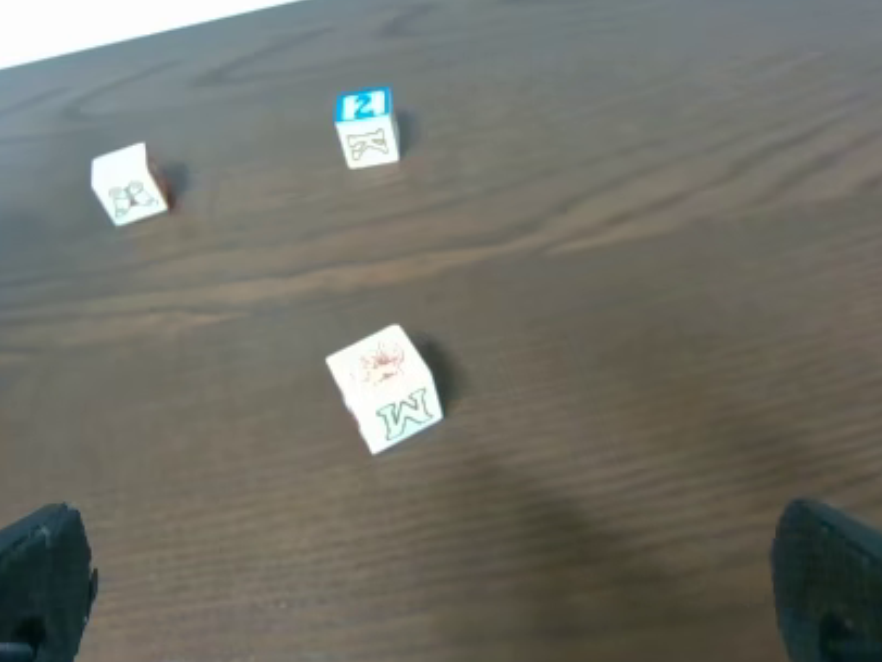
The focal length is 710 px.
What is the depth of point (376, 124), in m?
0.372
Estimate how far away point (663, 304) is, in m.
0.289
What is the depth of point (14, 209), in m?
0.420
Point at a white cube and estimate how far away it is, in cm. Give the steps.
Pixel: (383, 391)
Endpoints: (363, 338), (412, 435)
Span in pixels = √((412 - 363)² + (435 - 338)²) = 109 px
Actual span ≈ 4.0 cm
Distance from the camera = focal length × actual span / span in pixels = 710 × 4.0 / 109 = 26.1 cm
